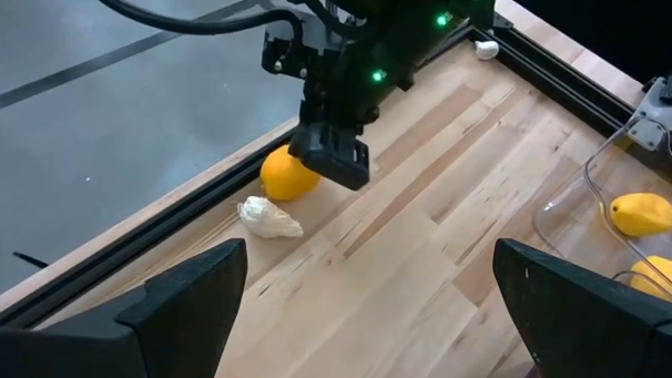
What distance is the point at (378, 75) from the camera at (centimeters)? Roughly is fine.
27 cm

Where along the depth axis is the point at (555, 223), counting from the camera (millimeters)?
449 mm

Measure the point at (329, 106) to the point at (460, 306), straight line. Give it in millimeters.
250 mm

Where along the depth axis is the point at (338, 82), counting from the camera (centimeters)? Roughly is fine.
28 cm

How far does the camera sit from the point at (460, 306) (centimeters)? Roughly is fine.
38 cm

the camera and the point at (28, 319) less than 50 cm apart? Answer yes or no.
yes

